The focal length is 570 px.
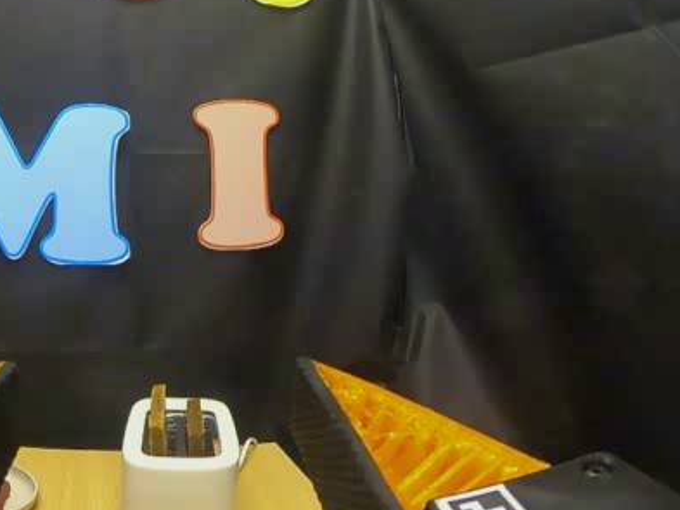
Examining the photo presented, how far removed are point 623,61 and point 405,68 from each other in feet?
1.70

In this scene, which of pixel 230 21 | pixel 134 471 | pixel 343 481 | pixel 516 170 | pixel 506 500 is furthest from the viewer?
pixel 230 21

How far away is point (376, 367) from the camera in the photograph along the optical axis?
1.11 meters

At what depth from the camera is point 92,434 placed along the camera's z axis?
0.91m

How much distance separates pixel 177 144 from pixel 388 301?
1.765ft

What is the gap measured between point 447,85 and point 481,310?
1.500 feet

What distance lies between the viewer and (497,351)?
89.7cm

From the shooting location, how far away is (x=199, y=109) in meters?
0.98

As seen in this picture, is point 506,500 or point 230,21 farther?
point 230,21

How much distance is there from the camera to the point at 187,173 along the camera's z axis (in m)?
0.97

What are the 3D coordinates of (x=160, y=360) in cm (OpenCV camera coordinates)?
(-31.2, 22.8, 97.0)

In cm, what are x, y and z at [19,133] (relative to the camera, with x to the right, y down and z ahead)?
(-54.1, -22.3, 81.3)

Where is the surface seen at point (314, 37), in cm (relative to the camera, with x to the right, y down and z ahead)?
(-3.8, -52.4, 111.6)

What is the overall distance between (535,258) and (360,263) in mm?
382

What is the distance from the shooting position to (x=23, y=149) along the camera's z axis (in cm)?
81.9

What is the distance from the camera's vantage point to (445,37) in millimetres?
976

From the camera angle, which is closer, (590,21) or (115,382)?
(590,21)

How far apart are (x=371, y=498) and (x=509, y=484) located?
0.089ft

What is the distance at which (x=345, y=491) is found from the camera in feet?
0.39

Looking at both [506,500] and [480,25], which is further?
[480,25]

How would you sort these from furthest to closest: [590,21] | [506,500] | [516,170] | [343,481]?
[516,170] > [590,21] > [343,481] > [506,500]

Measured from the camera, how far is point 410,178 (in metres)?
1.09

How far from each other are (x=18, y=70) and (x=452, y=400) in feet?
3.37
